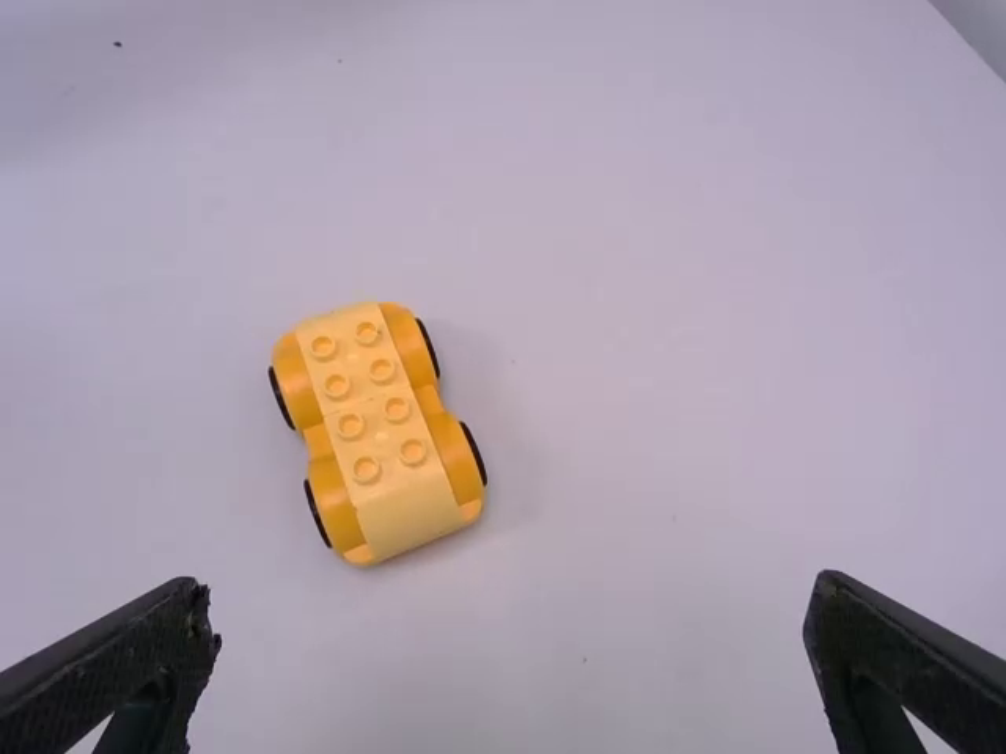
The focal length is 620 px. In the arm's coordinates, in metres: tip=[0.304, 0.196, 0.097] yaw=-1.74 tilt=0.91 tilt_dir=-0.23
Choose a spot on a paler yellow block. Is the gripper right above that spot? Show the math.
Paler yellow block: at (396, 472)
Going straight down, the gripper lands at: (480, 653)
Offset right in the image ≈ -0.029 m
Offset up in the image ≈ 0.053 m
Image right, in the arm's axes = (cos(yaw), sin(yaw)) = (cos(-1.74), sin(-1.74)) = (-0.168, -0.986)
Image up, in the arm's axes = (-sin(yaw), cos(yaw)) = (0.986, -0.168)
Move = offset right × image right + offset up × image up = -0.029 × (-0.168, -0.986) + 0.053 × (0.986, -0.168) = (0.057, 0.020) m
New position = tip + move = (0.304, 0.196) + (0.057, 0.020) = (0.361, 0.216) m
Length of the move = √(0.057² + 0.020²) = 0.060 m
Lined up (within 0.02 m)? 0.060 ≥ 0.02, so no
